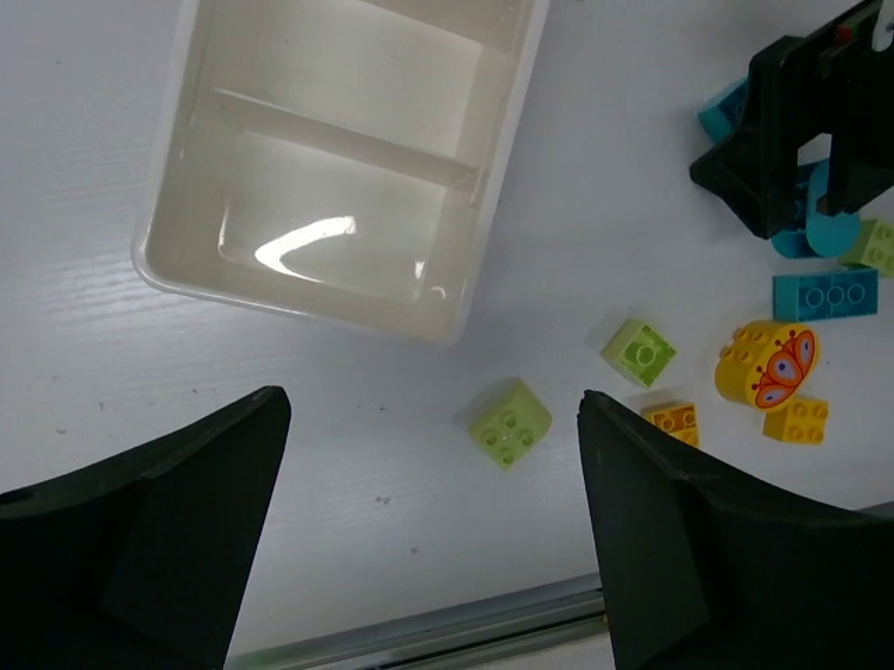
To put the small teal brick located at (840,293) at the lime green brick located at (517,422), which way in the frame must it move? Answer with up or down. down
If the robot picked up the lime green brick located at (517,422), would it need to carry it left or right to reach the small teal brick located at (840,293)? right
